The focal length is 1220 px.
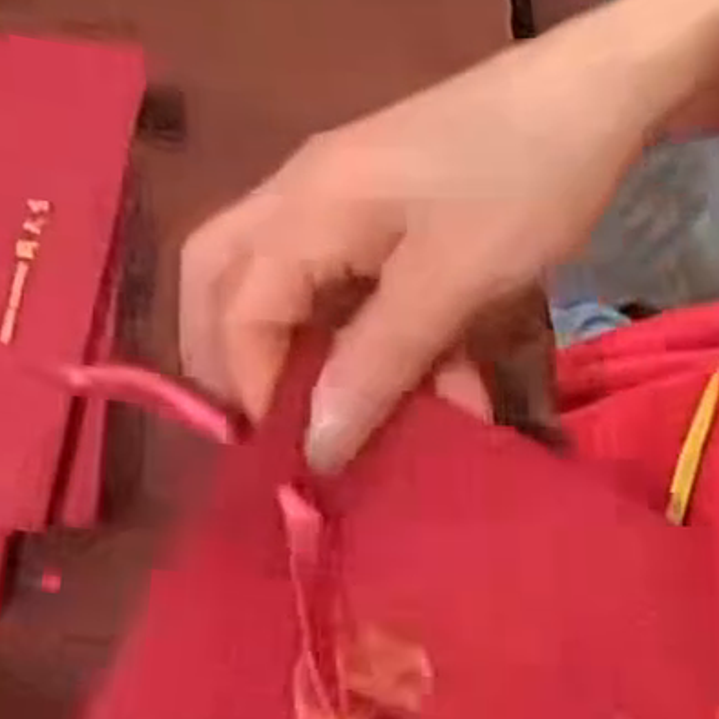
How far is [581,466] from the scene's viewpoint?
1.060 ft

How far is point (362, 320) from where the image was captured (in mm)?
288

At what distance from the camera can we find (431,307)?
0.284 meters

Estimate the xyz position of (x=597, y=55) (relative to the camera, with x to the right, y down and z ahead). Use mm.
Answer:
(54, -69, 269)

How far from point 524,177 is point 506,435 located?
7.5 centimetres

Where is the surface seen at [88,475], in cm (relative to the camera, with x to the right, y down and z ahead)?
(-6.8, 2.9, 32.3)

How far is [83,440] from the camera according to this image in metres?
0.324

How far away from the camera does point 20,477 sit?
1.049 feet

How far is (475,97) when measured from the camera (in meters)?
0.274

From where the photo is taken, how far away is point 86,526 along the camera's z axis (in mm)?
322

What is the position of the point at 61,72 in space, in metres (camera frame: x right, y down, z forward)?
(-0.085, -0.082, 0.350)

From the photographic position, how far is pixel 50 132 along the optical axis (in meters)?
0.347

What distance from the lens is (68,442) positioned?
32.3cm
